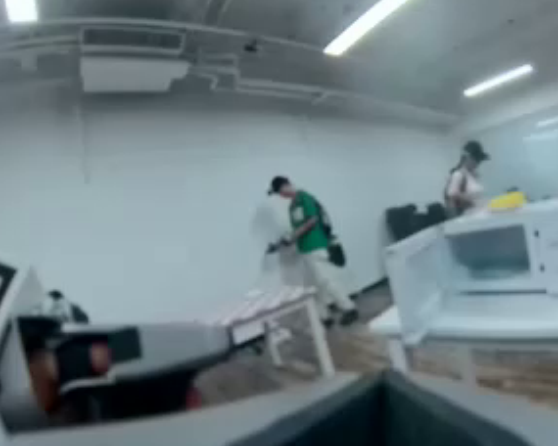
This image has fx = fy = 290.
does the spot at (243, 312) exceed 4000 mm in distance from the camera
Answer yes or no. no
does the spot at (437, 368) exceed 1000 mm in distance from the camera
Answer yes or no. yes
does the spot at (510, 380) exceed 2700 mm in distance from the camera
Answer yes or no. no
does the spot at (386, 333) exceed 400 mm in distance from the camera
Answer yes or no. yes
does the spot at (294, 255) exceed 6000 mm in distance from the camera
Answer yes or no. no
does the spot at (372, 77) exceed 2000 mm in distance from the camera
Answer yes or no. yes
